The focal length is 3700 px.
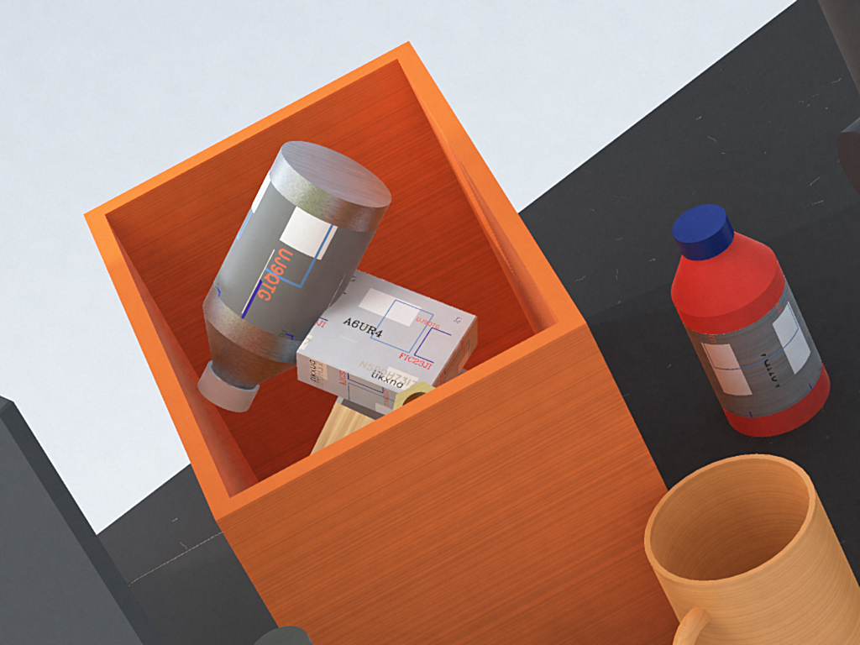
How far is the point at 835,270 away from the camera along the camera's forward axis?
2.078m

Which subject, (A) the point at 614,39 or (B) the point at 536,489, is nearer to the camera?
(B) the point at 536,489

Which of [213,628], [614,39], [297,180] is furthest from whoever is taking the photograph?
[614,39]

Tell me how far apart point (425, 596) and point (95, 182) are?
2.282 metres

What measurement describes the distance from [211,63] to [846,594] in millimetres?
2427

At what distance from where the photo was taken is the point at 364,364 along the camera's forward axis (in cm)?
189.5

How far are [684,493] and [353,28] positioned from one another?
2.309 metres

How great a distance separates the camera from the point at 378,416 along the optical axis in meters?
1.938

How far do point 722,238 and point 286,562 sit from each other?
31.0 centimetres

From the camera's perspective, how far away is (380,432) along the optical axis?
1.761 m

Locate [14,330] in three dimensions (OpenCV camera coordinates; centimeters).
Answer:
(-43.8, 0.8, 390.1)

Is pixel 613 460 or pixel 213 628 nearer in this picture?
pixel 613 460

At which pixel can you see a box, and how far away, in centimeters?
(385, 343), 190.3 centimeters

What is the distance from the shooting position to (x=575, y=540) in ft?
6.003

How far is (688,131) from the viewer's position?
7.314ft

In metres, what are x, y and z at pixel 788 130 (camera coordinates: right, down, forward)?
(0.212, -0.114, 2.191)

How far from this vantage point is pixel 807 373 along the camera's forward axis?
6.499 ft

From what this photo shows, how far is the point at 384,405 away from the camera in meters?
1.898
